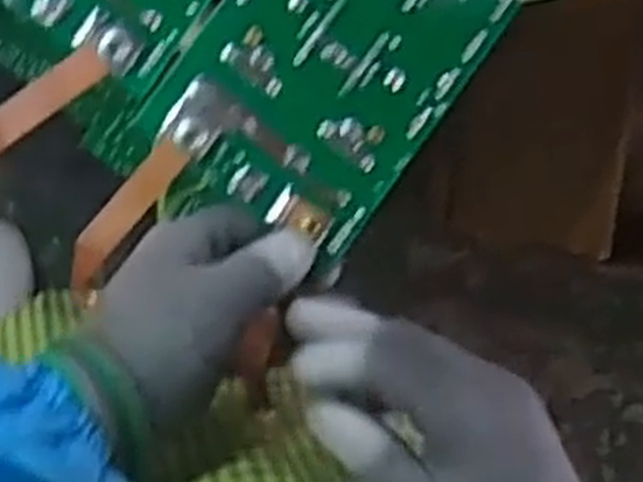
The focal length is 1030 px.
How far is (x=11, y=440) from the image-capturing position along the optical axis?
33.9 centimetres

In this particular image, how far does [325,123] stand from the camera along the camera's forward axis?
18.32 inches

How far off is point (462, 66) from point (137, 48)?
0.498 feet

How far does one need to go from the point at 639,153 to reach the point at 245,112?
964 millimetres

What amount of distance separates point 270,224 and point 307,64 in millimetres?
73

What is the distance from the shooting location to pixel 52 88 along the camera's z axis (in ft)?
1.373

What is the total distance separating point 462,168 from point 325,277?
0.841 m

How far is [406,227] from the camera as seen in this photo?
1376 millimetres

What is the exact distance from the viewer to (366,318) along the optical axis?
0.446m

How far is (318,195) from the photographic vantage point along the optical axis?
46.9 centimetres

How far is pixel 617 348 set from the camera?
1.571 m

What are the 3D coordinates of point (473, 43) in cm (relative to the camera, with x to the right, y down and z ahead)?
(6.7, -9.1, 48.6)

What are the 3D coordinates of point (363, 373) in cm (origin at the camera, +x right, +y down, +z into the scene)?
(1.5, 5.2, 43.1)

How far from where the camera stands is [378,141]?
476 mm

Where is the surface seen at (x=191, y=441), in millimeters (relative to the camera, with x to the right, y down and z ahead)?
(-59, 89, 470)

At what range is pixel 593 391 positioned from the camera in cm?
156.2
